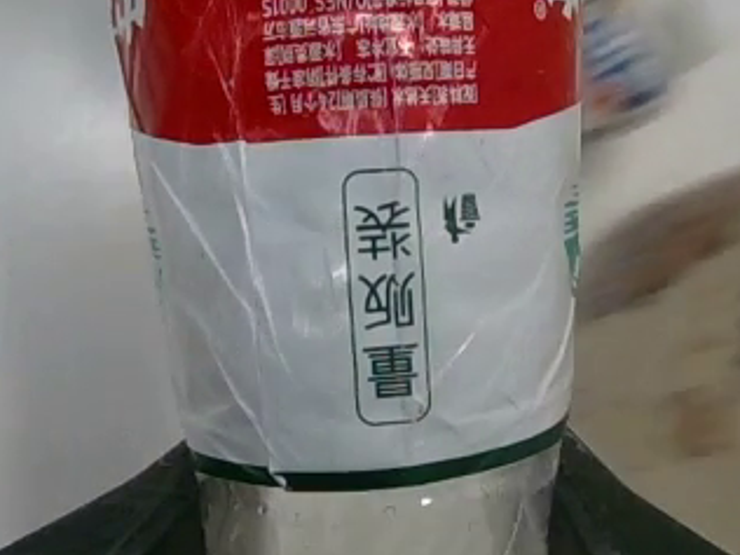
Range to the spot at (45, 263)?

36.2 cm

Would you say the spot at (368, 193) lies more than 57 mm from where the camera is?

Yes

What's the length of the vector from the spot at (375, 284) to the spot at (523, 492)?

3.2 cm

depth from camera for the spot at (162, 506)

10.0 cm

